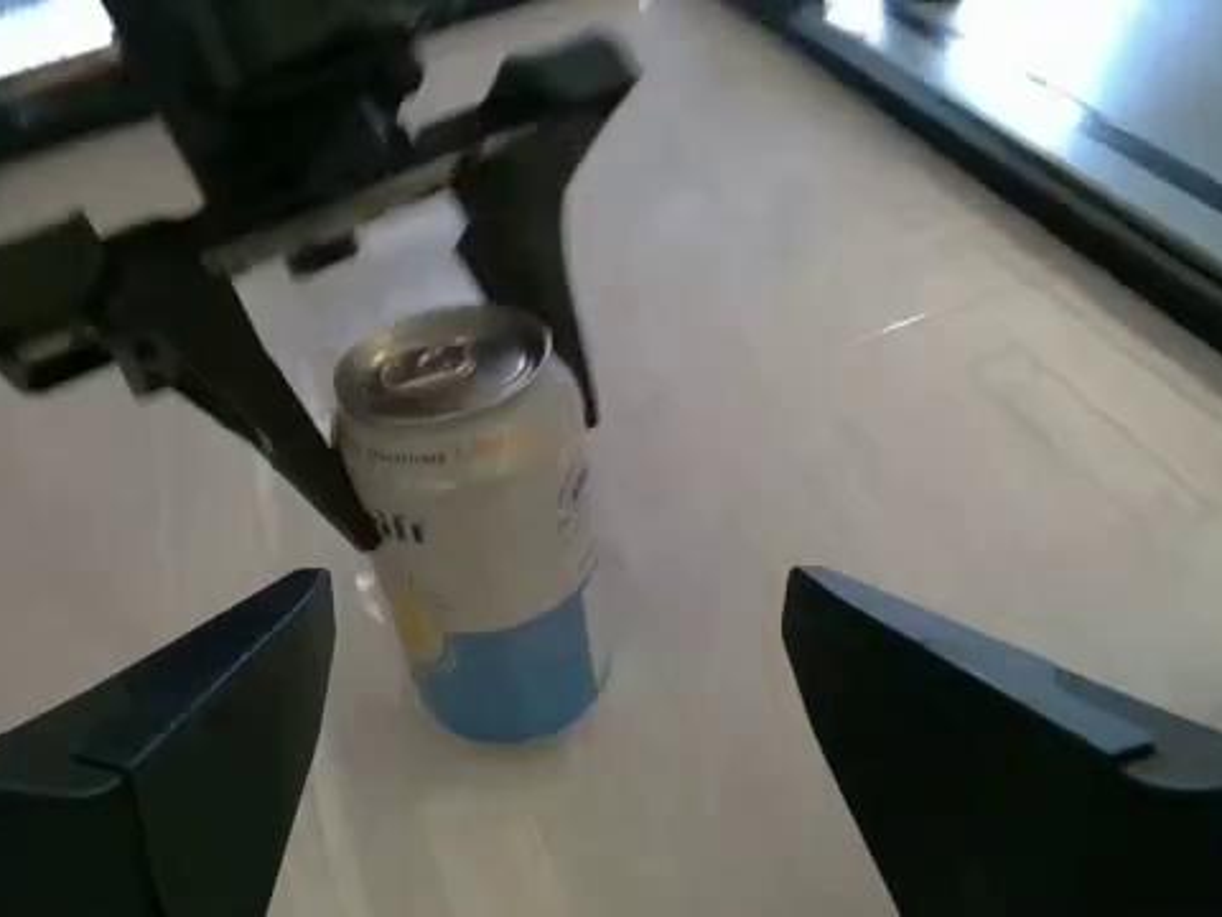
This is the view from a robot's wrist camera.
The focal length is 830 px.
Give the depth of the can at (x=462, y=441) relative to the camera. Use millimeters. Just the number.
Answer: 181
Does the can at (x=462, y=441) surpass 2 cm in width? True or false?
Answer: true
